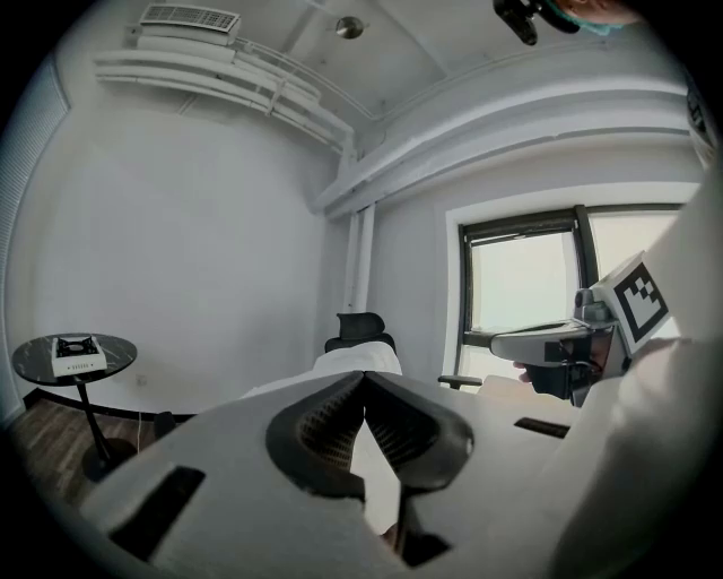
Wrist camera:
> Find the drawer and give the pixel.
drawer not found
